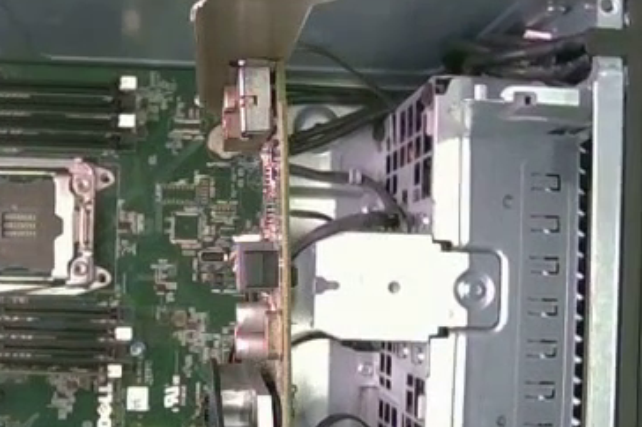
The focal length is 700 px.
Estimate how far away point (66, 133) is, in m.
0.386
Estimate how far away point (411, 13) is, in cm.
29.0
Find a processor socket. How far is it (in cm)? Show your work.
Position in the image: (18, 210)
Edge pixels: (16, 291), (20, 157)
Apparent size = sqrt((20 - 16)^2 + (291 - 157)^2) = 134 px
True size ≈ 7.4 cm
Distance from the camera = focal length * true size / apparent size = 700 * 7.4 / 134 = 38.7 cm
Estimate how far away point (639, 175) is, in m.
0.249
